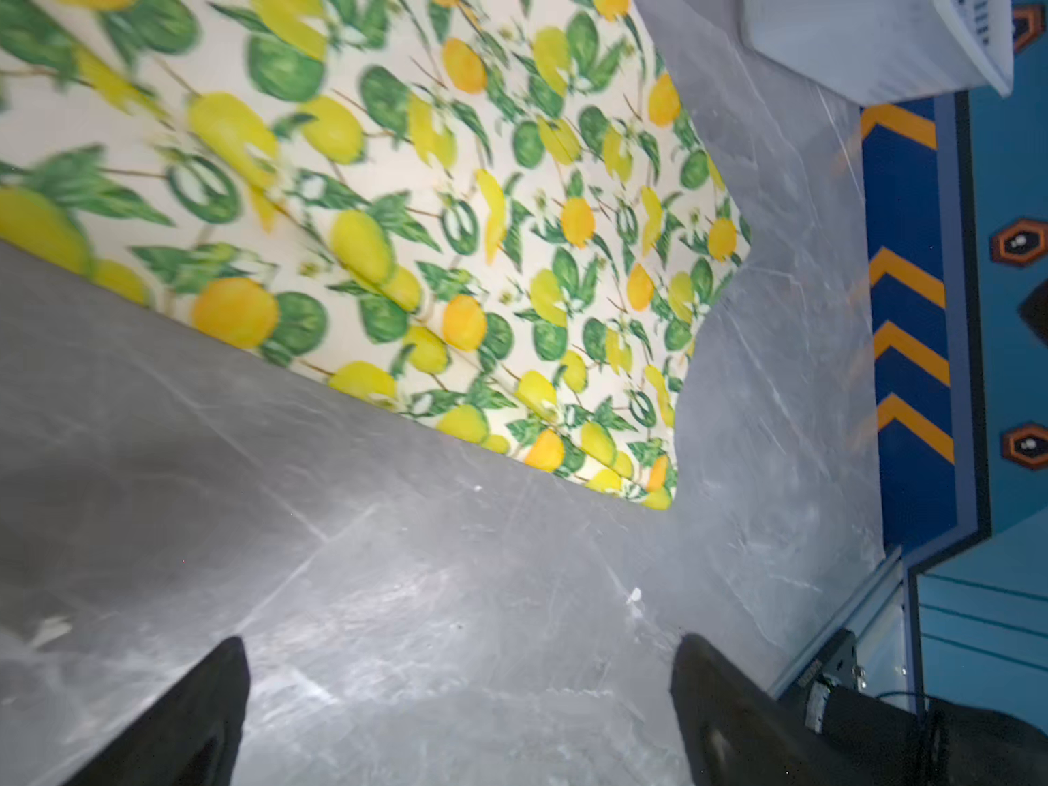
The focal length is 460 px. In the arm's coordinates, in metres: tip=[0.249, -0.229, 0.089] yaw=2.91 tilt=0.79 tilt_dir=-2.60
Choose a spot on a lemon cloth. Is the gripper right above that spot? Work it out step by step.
Lemon cloth: at (415, 194)
Spot straight below the gripper: (328, 571)
Offset right in the picture ≈ 0.024 m
Offset up in the picture ≈ 0.124 m
Picture right, in the arm's axes = (cos(yaw), sin(yaw)) = (cos(2.91), sin(2.91)) = (-0.973, 0.230)
Picture up, in the arm's axes = (-sin(yaw), cos(yaw)) = (-0.230, -0.973)
Move = offset right × picture right + offset up × picture up = 0.024 × (-0.973, 0.230) + 0.124 × (-0.230, -0.973) = (-0.052, -0.115) m
Target = tip + move = (0.249, -0.229) + (-0.052, -0.115) = (0.197, -0.344) m
Distance to move = √((-0.052)² + (-0.115)²) = 0.126 m
Lined up (within 0.02 m)? 0.126 ≥ 0.02, so no
